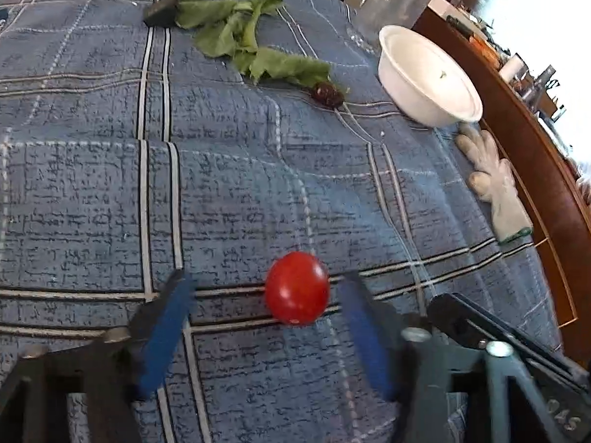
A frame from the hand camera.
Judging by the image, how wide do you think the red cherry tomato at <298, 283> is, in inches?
Around 1.0 in across.
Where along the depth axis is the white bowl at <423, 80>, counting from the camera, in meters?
Somewhere near 0.328 m.
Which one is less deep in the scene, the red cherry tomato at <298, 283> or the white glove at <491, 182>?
I'd say the red cherry tomato.
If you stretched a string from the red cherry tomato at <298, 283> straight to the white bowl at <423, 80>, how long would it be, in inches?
Roughly 13.4 in.
